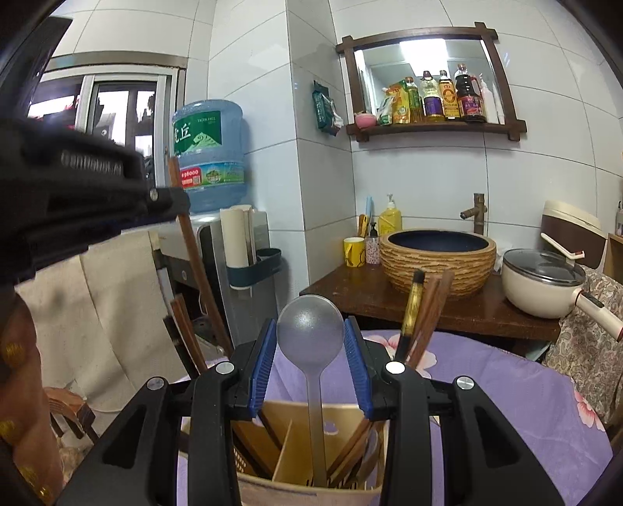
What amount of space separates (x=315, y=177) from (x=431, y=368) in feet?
2.198

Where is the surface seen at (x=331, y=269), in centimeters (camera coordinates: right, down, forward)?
(7.6, 2.8, 91.3)

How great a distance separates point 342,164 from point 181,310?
0.922 meters

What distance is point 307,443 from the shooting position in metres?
0.169

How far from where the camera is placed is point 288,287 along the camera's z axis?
86.9 centimetres

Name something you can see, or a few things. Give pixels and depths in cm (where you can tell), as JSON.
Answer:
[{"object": "woven basin", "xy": [438, 257], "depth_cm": 52.2}, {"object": "water dispenser", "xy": [210, 156]}, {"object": "purple flowered cloth", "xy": [506, 389]}, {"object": "white lidded pot", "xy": [543, 284]}, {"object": "holder", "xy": [312, 489]}, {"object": "grey metal spoon", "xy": [310, 325], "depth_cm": 11.8}]

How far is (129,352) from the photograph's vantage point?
0.688 metres

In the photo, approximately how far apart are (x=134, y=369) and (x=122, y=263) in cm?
43.1

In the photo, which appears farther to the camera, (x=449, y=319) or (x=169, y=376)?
(x=169, y=376)

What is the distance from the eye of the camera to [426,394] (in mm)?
68

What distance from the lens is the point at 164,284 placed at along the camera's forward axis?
0.825 meters

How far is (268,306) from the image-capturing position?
89.0 cm

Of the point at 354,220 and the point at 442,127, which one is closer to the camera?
the point at 442,127

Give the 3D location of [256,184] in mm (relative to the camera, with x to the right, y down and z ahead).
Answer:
(-199, -281, 819)

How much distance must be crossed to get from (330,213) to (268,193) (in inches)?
9.62

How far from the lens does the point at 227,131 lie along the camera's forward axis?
0.654 m

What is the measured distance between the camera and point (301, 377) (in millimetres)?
370

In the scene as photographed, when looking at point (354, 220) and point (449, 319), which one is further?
point (354, 220)
